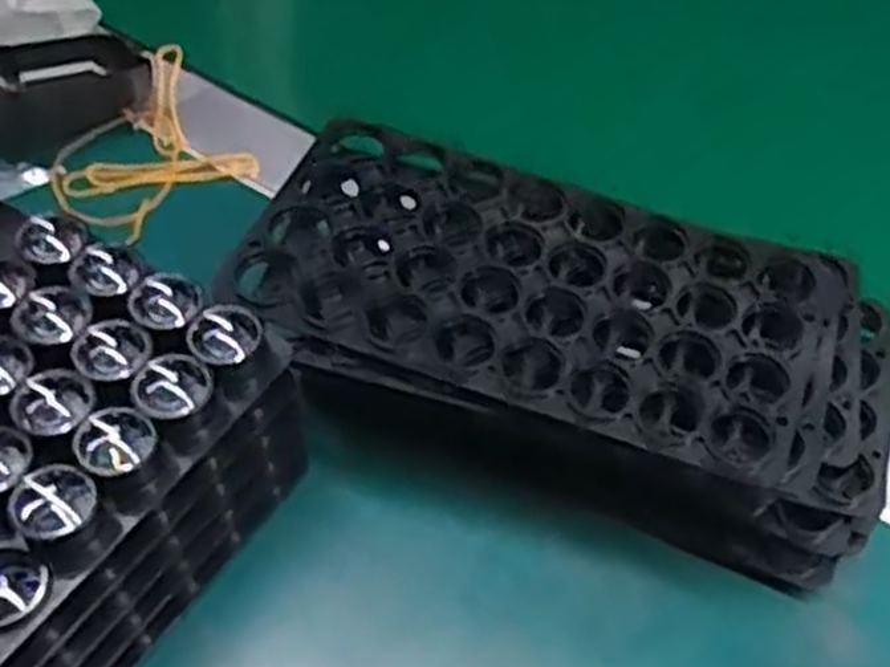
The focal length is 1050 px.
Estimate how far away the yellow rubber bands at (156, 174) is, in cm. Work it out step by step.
Edge pixels: (49, 183), (258, 163)
True span ≈ 9.7 cm
Span in pixels = √((258 - 49)² + (183 - 163)²) = 210 px
Depth = focal length · true span / span in pixels = 1050 · 9.7 / 210 = 48.5 cm
